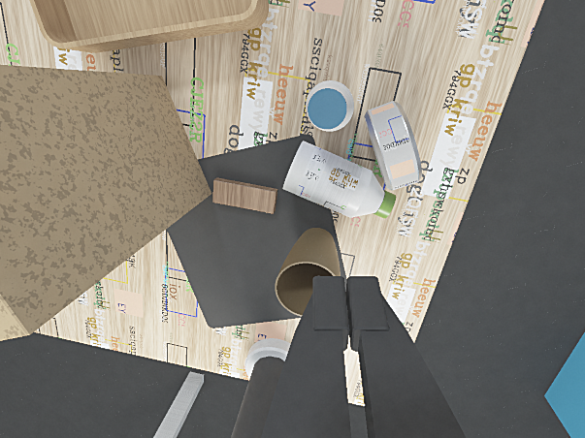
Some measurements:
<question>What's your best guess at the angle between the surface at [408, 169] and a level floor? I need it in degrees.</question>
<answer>23°</answer>
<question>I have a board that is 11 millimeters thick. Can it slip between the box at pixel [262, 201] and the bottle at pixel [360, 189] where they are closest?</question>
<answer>yes</answer>
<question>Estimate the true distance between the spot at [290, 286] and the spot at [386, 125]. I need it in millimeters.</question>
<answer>203 millimeters</answer>
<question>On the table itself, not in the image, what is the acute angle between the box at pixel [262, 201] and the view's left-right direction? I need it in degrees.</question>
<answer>8°</answer>
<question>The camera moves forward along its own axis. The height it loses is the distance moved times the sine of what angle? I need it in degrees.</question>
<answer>65°</answer>
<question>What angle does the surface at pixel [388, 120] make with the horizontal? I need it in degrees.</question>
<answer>46°</answer>
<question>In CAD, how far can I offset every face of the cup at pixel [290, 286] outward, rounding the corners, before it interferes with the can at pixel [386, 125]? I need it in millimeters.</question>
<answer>92 millimeters</answer>
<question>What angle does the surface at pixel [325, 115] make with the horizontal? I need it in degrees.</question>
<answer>0°</answer>
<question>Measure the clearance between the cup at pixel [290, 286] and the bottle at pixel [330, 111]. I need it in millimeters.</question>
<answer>124 millimeters</answer>
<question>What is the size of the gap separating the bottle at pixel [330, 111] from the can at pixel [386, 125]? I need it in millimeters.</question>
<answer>13 millimeters</answer>
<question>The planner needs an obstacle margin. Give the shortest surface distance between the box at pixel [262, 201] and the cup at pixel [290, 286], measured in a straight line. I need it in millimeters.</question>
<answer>44 millimeters</answer>
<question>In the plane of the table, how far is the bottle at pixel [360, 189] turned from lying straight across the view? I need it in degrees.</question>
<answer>21°</answer>
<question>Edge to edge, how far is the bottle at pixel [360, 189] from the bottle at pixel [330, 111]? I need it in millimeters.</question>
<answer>26 millimeters</answer>
